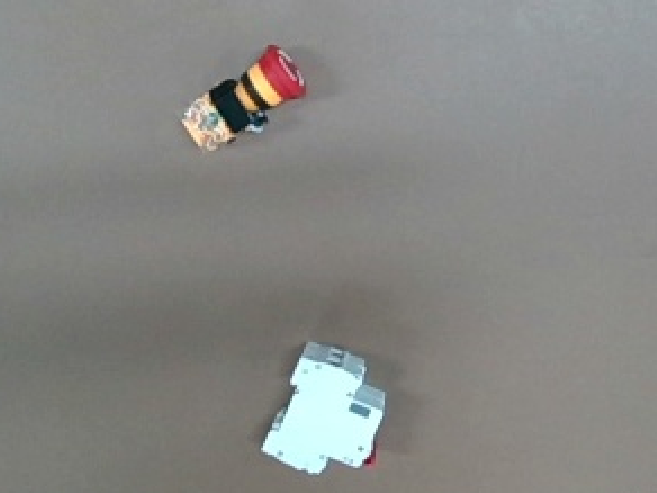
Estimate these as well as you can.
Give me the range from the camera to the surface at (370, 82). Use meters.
approx. 0.58 meters
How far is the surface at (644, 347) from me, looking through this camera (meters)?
approx. 0.59 meters
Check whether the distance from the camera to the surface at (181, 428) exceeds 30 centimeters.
yes
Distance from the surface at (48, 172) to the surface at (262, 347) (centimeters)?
approx. 19 centimeters
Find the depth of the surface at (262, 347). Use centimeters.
approx. 63 centimeters
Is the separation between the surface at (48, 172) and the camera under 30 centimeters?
no
